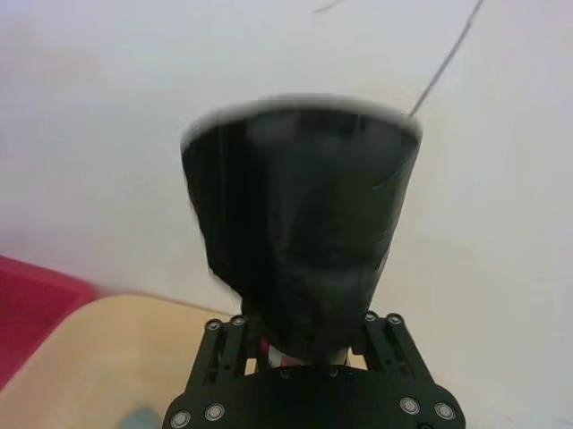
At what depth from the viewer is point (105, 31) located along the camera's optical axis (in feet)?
0.754

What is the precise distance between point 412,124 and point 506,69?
0.058 meters

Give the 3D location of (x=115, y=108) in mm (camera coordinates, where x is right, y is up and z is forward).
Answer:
(-126, 78, 256)

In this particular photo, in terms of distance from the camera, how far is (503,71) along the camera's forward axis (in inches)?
7.87

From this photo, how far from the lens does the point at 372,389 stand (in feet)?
0.341

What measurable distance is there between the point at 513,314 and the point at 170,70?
32.2 cm

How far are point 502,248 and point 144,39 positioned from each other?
0.947 feet

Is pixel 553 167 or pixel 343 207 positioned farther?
pixel 553 167

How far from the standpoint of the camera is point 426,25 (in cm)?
19.6

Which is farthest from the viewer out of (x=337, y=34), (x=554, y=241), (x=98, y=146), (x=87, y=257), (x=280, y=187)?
(x=87, y=257)

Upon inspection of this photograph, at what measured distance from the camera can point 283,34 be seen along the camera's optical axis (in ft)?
0.701

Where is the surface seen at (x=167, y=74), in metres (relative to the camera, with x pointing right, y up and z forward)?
(-0.082, 0.095, 0.238)

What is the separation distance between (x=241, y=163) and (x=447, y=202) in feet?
0.657

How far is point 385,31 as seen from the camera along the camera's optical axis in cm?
20.2

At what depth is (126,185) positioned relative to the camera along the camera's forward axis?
290 mm

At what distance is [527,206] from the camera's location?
0.236 m

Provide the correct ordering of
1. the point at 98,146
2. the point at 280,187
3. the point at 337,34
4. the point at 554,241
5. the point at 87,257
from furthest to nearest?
the point at 87,257 → the point at 98,146 → the point at 554,241 → the point at 337,34 → the point at 280,187

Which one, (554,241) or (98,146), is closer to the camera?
(554,241)

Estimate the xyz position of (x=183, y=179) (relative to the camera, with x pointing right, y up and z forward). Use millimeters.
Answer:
(-82, 28, 277)

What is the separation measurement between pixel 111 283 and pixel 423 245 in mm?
301

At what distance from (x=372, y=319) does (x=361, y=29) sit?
0.163m

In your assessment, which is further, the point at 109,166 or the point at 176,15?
the point at 109,166

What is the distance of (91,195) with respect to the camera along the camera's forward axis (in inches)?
11.89
